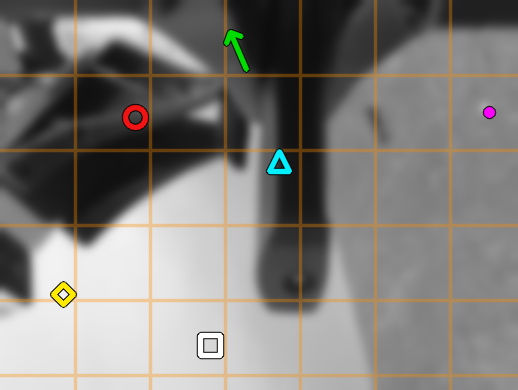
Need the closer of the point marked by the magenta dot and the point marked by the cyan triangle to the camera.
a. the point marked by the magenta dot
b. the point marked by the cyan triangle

b

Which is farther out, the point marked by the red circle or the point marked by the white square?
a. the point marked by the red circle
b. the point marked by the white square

b

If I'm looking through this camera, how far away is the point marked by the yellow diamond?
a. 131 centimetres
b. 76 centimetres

b

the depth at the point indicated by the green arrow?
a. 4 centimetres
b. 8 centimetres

b

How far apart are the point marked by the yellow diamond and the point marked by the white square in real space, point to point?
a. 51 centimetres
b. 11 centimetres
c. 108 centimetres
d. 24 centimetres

d

